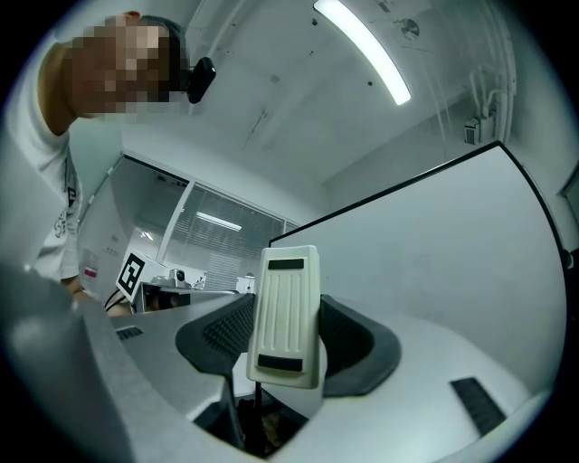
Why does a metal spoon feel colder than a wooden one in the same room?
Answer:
Metal conducts heat away from your hand faster than wood does.
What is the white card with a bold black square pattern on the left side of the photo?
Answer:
It looks like a printed visual marker of the kind cameras use for tracking.
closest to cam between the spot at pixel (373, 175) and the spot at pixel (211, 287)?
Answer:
The spot at pixel (211, 287).
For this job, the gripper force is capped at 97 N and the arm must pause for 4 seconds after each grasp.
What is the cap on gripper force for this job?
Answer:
The gripper force is capped at 97 N.
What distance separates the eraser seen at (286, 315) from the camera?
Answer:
0.09 meters.
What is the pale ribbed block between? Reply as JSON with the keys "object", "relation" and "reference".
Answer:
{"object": "pale ribbed block", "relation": "between", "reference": "the two black gripper fingers"}
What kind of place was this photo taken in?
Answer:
It was taken indoors, in a room with white walls and a bright ceiling light.
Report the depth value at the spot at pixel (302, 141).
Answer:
2.09 meters.
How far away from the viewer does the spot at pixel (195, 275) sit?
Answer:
1.09 meters.
